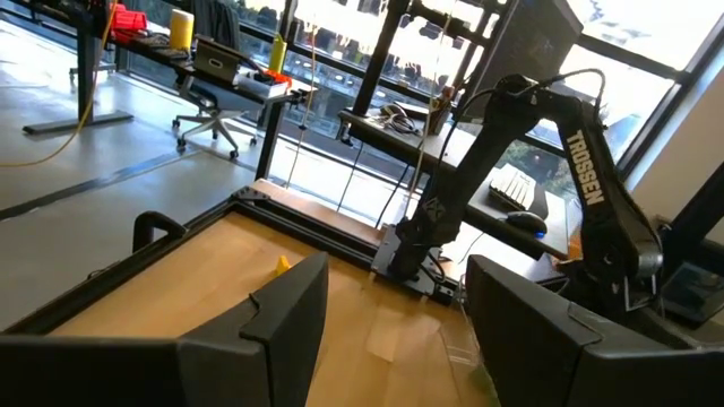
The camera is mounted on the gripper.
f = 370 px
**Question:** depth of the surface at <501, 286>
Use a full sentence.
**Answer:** The surface at <501, 286> is at a depth of 0.08 metres.

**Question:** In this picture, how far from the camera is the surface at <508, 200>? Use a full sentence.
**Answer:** The range from the camera to the surface at <508, 200> is 1.10 metres.

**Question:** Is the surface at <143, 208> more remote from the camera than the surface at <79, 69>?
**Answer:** No.

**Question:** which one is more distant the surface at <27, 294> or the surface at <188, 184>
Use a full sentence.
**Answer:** Between the surface at <27, 294> and the surface at <188, 184>, the one lying at greater depth is the surface at <188, 184>.

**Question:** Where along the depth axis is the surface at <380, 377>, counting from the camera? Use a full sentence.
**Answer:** Along the camera's viewing axis, the surface at <380, 377> is 0.50 metres out.

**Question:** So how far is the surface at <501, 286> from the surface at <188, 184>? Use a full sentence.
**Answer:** The surface at <501, 286> and the surface at <188, 184> sit about 2.63 metres from each other.

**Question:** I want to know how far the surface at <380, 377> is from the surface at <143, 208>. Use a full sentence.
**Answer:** The distance of the surface at <380, 377> from the surface at <143, 208> is about 2.01 metres.

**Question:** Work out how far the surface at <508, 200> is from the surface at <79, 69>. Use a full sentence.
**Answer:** The Euclidean distance from the surface at <508, 200> to the surface at <79, 69> measures 2.85 metres.

